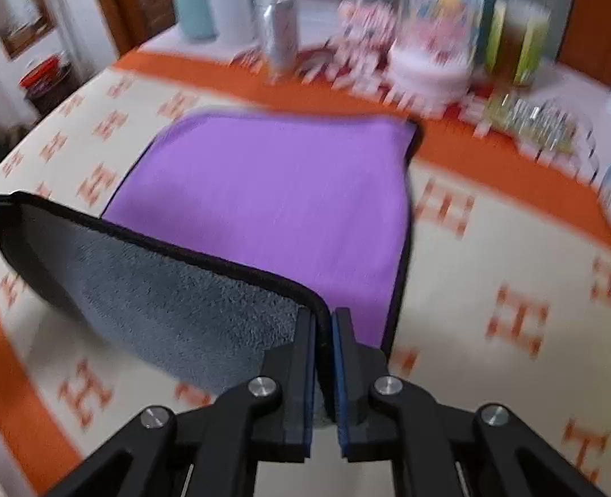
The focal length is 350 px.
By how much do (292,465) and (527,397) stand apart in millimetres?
163

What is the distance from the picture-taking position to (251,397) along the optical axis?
0.077 meters

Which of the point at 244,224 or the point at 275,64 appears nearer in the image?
the point at 244,224

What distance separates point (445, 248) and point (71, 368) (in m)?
0.323

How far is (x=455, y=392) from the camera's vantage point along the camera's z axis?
7.86 inches

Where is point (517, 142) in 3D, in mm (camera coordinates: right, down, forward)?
(228, -111, 312)

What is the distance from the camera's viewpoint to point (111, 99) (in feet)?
1.474

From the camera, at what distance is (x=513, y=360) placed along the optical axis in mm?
203

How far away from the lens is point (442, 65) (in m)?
0.327

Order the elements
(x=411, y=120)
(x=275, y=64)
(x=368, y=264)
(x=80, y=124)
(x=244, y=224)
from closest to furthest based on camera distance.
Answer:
(x=368, y=264)
(x=244, y=224)
(x=411, y=120)
(x=275, y=64)
(x=80, y=124)

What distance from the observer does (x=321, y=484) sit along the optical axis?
0.588 feet

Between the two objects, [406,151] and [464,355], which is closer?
[464,355]

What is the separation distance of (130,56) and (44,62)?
92.1 cm

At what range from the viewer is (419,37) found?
1.096ft

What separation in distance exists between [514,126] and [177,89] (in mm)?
439

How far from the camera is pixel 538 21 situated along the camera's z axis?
265 millimetres

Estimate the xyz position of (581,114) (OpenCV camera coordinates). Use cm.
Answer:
(37.5, -17.6, 33.4)
